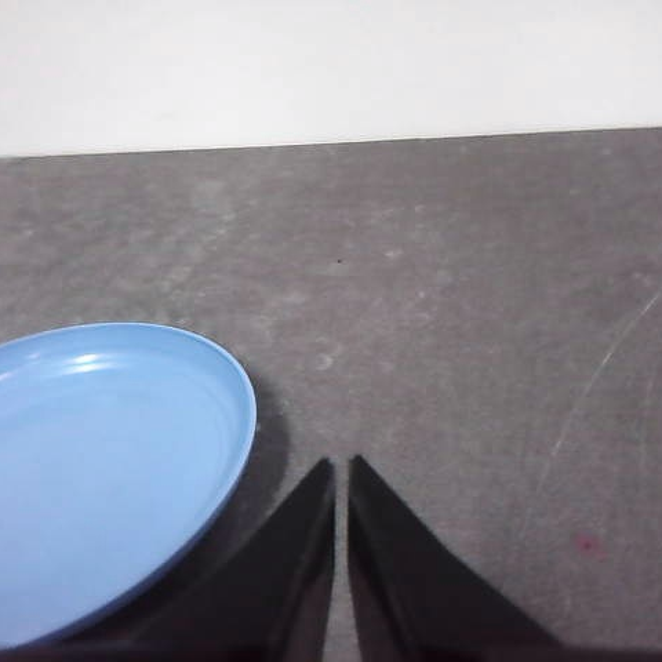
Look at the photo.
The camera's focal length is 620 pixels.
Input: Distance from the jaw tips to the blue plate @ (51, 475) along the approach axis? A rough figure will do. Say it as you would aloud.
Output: Fifteen centimetres
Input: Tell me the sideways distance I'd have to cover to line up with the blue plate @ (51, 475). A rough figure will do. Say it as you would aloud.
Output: Left by fourteen centimetres
